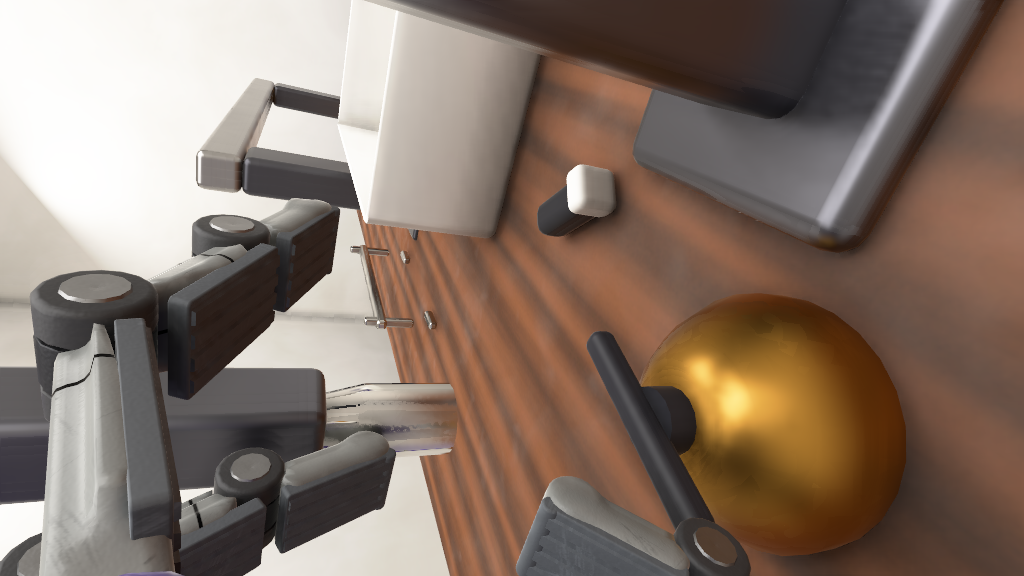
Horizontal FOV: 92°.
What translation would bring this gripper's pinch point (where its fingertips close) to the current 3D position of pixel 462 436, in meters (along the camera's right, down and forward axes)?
(-0.033, 0.088, 0.233)

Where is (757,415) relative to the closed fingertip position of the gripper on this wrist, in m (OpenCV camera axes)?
(0.063, 0.003, -0.036)

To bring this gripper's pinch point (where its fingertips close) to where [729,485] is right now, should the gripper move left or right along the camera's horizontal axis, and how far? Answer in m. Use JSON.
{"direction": "right", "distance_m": 0.058}

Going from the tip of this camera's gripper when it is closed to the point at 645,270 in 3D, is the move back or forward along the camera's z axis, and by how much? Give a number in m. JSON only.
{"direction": "forward", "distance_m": 0.053}

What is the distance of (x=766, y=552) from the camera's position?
0.135 meters

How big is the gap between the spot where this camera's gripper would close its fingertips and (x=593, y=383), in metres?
0.093

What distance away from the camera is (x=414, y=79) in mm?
285

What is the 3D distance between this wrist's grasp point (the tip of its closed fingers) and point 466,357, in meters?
0.242

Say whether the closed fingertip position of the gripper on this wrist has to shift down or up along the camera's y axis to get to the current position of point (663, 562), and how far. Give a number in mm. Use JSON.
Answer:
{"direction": "down", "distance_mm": 24}

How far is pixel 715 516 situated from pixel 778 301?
0.059 metres

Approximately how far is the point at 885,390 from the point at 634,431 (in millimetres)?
59

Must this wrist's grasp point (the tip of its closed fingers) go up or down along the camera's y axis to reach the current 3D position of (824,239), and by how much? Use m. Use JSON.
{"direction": "up", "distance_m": 0.039}

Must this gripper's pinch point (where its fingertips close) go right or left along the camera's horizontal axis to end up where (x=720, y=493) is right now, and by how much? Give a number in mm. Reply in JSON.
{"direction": "right", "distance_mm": 57}

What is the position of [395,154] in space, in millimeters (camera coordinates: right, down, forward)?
(-71, -81, 301)

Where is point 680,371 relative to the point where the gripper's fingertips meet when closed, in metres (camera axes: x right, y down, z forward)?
(0.050, -0.005, -0.021)

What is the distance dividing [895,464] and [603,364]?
2.75 inches

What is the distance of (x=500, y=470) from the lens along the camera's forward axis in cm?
31.7

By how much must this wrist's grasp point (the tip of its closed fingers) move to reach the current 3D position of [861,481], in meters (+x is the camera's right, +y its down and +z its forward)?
(0.085, 0.017, -0.040)

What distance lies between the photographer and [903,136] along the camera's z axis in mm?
114

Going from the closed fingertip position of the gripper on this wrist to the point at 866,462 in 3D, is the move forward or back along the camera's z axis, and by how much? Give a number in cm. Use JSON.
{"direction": "back", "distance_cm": 4.0}
